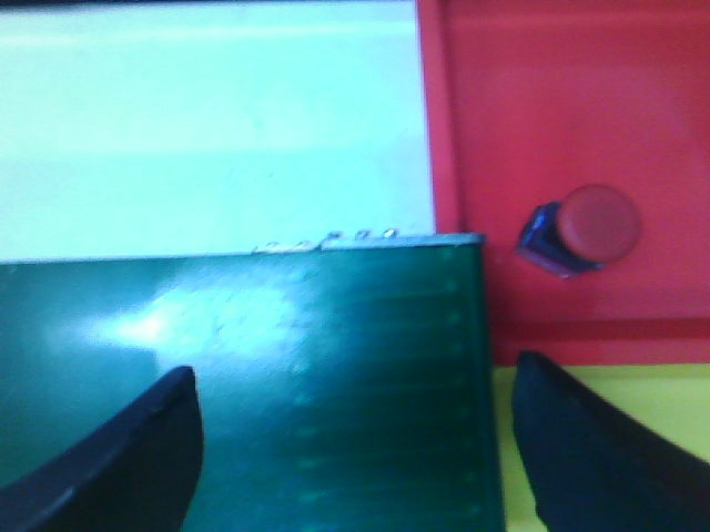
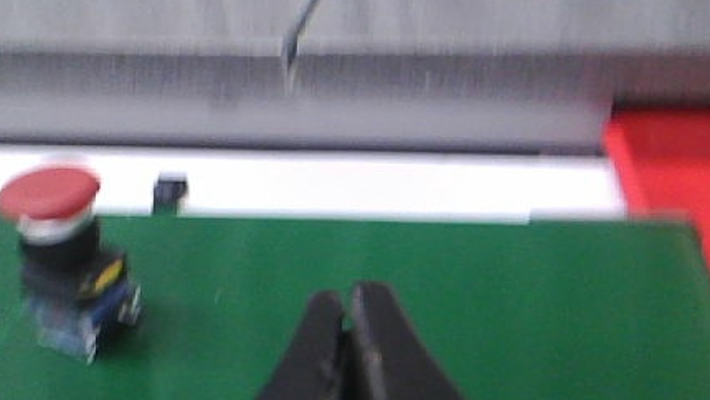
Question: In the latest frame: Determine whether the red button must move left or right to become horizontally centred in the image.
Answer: Right

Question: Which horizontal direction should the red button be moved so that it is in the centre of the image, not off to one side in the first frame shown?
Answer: Left

